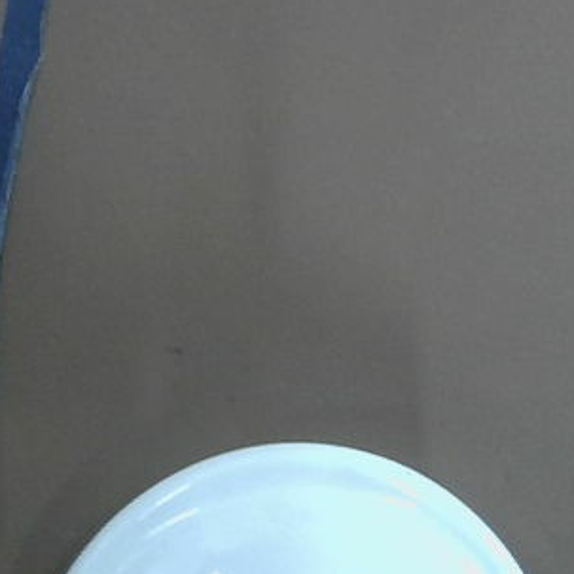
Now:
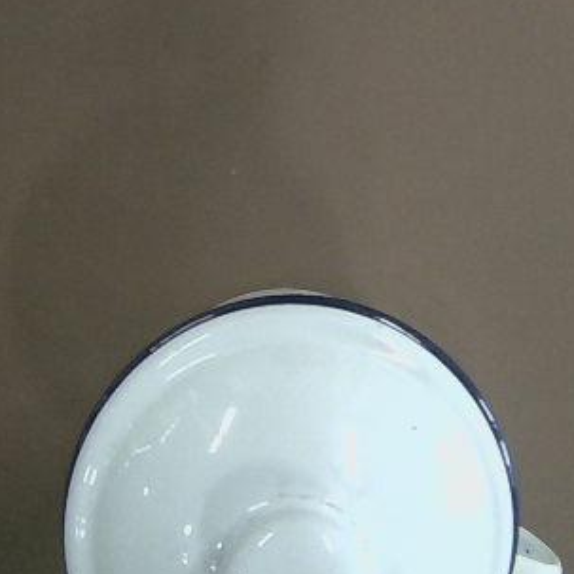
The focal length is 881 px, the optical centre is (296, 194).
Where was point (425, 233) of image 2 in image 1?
out of view
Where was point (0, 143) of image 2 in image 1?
[519, 327]
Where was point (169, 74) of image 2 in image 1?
out of view
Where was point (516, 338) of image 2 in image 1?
out of view
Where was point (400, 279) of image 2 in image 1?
out of view
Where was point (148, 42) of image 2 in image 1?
out of view
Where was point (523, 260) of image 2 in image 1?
out of view
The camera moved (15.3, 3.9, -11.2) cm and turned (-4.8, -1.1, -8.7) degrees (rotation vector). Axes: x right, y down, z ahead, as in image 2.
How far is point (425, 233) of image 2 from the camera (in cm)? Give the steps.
In image 1: out of view, so can't triangulate
Estimated depth ≈ 31.5 cm
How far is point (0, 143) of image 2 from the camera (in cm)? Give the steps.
In image 1: (519, 327)
Lens distortion: small
Corrected for the turn = (519, 327) rotated by (4.8, 1.1, 8.7) degrees = (518, 286)
Disparity in x = 518 − 0 = 518 px
Pixels from centre = 518 − 296 = 222 px
Depth = (focal length × move right − pixels from centre × move ahead) / disparity = (881 × 15.3 − 222 × (-11.2)) / 518 = (13479.3 − (-2486.4)) / 518 = 15965.7 / 518 = 30.8 cm
